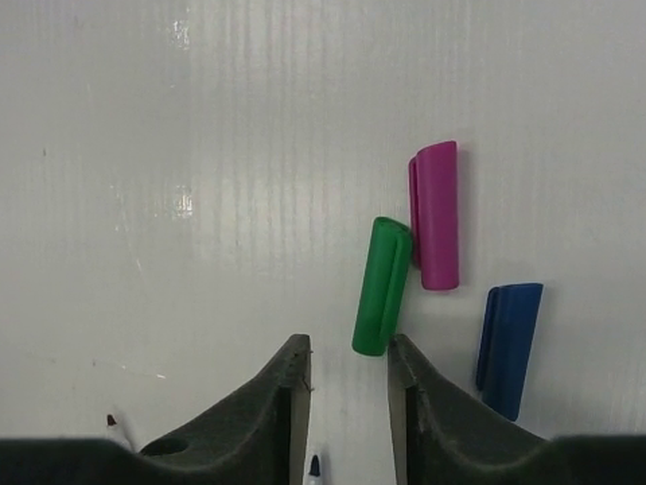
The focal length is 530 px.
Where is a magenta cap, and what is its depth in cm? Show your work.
Pixel: (431, 167)
Edge pixels: (433, 146), (435, 290)
Size in pixels = sqrt((435 - 433)^2 + (290 - 146)^2) = 144 px
True size ≈ 4.0 cm
Depth = focal length * true size / size in pixels = 530 * 4.0 / 144 = 14.7 cm
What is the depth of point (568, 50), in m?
0.140
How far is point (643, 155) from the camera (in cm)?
13.8
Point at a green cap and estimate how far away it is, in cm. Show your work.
Pixel: (389, 255)
Edge pixels: (371, 354), (395, 222)
Size in pixels = sqrt((395 - 371)^2 + (354 - 222)^2) = 134 px
True size ≈ 4.1 cm
Depth = focal length * true size / size in pixels = 530 * 4.1 / 134 = 16.2 cm
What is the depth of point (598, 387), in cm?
15.1
